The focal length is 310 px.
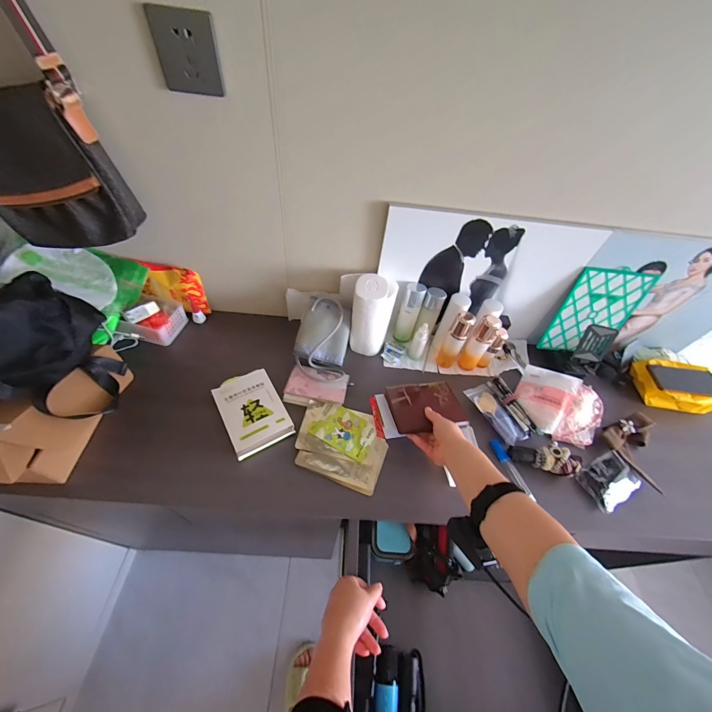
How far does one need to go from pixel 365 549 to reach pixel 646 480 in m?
0.589

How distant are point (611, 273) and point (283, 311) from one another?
0.771 meters

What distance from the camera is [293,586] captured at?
1.125 metres

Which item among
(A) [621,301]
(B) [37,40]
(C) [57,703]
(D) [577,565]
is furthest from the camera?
(C) [57,703]

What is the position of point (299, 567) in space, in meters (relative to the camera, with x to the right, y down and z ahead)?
(-0.207, 0.773, 1.143)

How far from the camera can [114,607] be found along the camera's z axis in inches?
38.29

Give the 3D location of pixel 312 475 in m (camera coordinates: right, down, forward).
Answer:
(-0.085, 0.236, 0.614)

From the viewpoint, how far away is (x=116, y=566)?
100.0 centimetres

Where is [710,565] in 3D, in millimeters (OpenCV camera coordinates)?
(1397, 826, 1230)

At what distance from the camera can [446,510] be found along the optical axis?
0.619 metres

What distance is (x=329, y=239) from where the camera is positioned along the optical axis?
2.280 ft

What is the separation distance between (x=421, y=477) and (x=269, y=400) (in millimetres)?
363

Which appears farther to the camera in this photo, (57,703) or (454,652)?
(57,703)

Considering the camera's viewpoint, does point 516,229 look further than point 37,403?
Yes

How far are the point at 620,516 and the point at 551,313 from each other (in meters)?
0.498

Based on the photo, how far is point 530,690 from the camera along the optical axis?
535 mm

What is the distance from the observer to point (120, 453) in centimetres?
61.2

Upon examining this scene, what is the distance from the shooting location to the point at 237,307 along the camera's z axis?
2.766 ft

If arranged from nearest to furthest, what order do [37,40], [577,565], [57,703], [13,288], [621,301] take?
[577,565] → [37,40] → [13,288] → [621,301] → [57,703]

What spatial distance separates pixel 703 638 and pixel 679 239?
5.259 feet

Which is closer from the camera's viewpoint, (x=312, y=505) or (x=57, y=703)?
(x=312, y=505)

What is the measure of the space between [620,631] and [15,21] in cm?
92.5

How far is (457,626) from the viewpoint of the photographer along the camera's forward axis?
1.958ft
